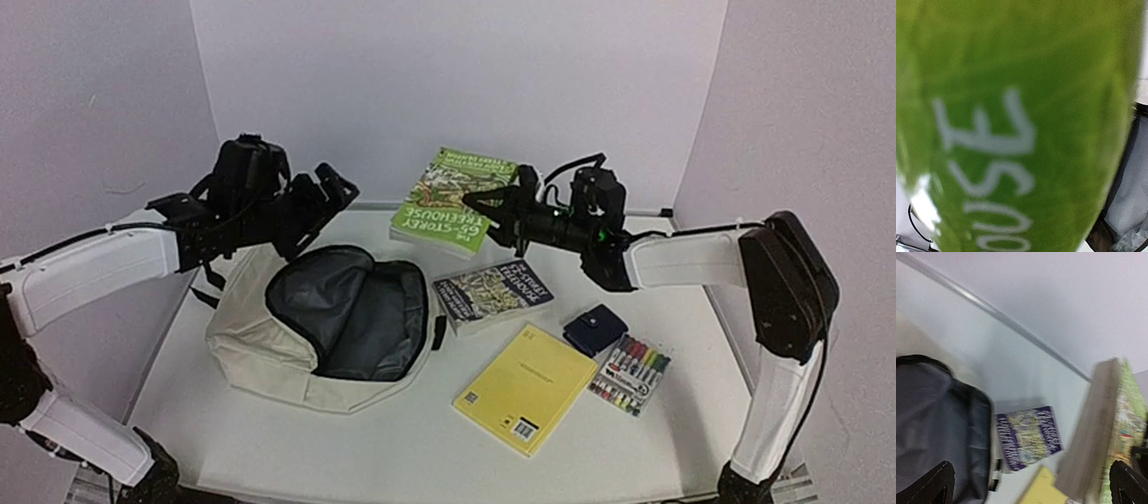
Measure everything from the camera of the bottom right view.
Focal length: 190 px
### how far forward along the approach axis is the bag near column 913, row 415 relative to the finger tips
11.0cm

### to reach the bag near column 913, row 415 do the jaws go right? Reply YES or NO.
NO

